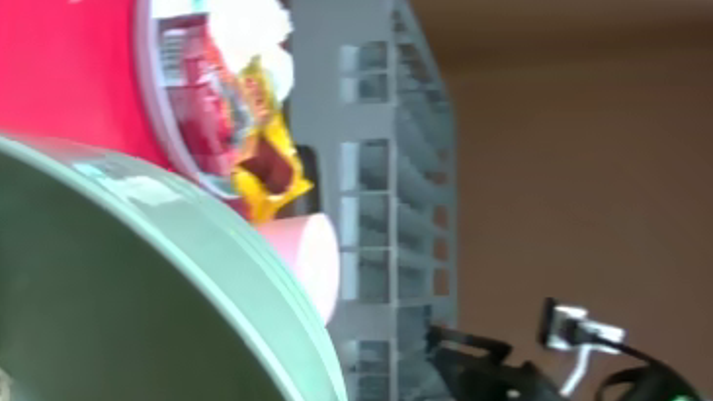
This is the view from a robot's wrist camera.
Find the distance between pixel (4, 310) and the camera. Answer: 12.1 centimeters
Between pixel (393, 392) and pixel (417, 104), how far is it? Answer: 39.9 centimeters
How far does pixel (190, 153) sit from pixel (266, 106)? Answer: 7.0 centimeters
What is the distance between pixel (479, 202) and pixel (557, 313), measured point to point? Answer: 54.8 centimeters
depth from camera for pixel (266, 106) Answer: 43.3 centimeters
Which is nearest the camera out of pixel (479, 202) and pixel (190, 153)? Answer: pixel (190, 153)
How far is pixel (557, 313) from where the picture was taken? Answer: 51.6 centimeters
